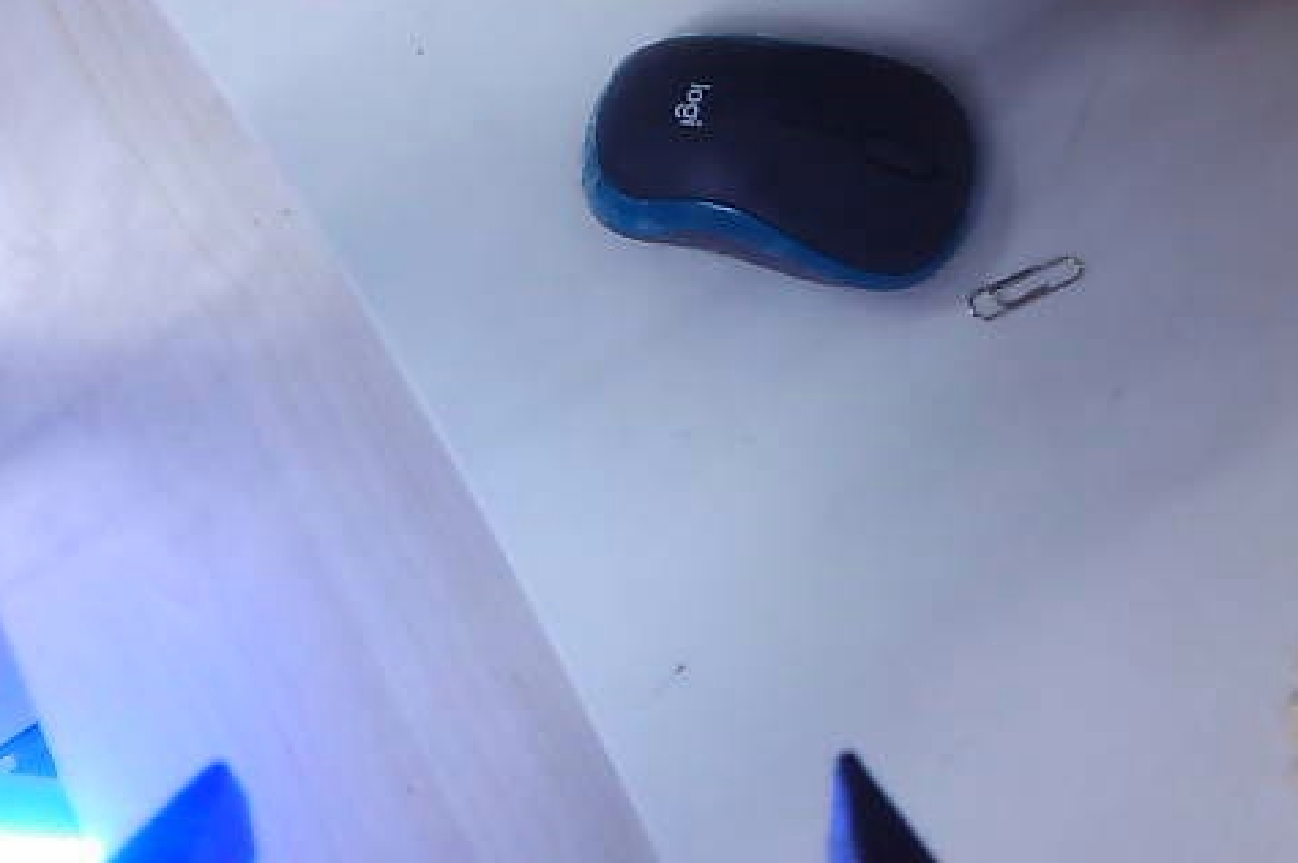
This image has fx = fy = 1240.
* **the mouse at column 791, row 157 aperture needed:** 5.4 cm
* **the paper clip at column 1058, row 274 / the mouse at column 791, row 157 distance:** 7.3 cm
* **longest extent of the mouse at column 791, row 157:** 9.4 cm
